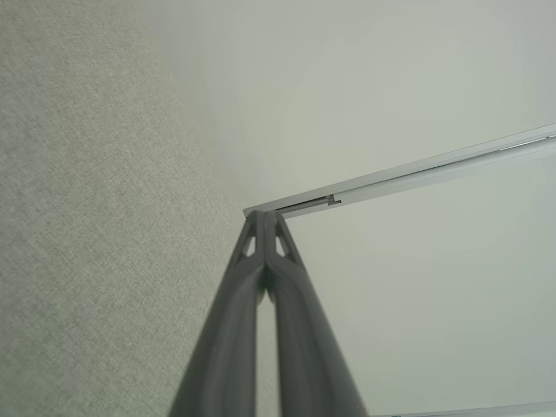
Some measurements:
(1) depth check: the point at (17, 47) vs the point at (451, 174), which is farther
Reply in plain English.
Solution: The point at (451, 174), I'd say.
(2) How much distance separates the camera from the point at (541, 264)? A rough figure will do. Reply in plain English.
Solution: It's about 0.76m away.
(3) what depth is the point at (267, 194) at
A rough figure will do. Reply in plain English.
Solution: It's 0.77m away.
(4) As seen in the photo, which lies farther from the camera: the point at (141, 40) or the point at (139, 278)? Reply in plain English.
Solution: I'd go with the point at (141, 40).
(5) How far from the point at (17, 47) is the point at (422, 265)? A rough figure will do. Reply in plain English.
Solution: I'd say 0.91m.
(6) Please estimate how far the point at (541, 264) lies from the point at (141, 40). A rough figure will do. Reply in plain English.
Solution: ~1.03m
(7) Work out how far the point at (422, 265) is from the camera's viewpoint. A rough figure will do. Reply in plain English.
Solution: Roughly 0.82m.
